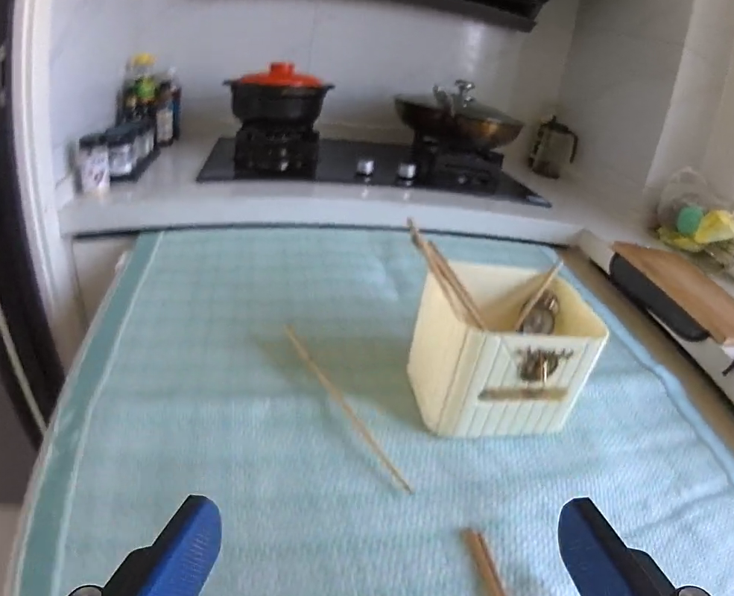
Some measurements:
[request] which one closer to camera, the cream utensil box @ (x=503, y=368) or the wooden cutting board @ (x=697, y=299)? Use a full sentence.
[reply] In this photo, of the cream utensil box @ (x=503, y=368) and the wooden cutting board @ (x=697, y=299), the one closer to the camera is the cream utensil box.
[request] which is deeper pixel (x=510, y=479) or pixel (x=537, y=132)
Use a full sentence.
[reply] Of pixel (x=510, y=479) and pixel (x=537, y=132), the more remote from the camera is pixel (x=537, y=132).
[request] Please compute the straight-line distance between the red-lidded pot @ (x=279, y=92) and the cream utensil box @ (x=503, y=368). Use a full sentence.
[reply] distance from the red-lidded pot @ (x=279, y=92) to the cream utensil box @ (x=503, y=368) is roughly 75.4 centimetres
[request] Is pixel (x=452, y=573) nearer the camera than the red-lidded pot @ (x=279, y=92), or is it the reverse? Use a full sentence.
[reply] Weighing pixel (x=452, y=573) against the red-lidded pot @ (x=279, y=92) for camera distance, the nearer is pixel (x=452, y=573).
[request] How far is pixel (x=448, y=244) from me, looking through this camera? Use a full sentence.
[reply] In this image, the depth of pixel (x=448, y=244) is roughly 80.6 centimetres.
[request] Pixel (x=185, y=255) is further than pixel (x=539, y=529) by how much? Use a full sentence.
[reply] Along the optical axis, pixel (x=185, y=255) is offset behind pixel (x=539, y=529) by 33.6 centimetres.
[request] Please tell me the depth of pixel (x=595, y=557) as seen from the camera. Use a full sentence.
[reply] Seen from the camera, pixel (x=595, y=557) lies at a depth of 7.8 centimetres.
